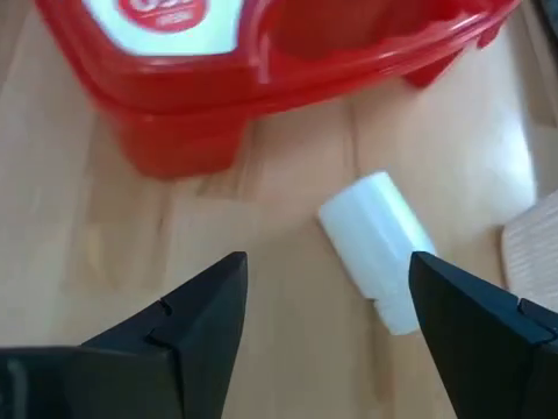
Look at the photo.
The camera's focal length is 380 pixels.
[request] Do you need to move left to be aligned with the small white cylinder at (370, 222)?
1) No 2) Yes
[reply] 1) No
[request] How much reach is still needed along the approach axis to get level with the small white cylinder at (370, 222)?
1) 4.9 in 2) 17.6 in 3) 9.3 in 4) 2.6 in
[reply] 4) 2.6 in
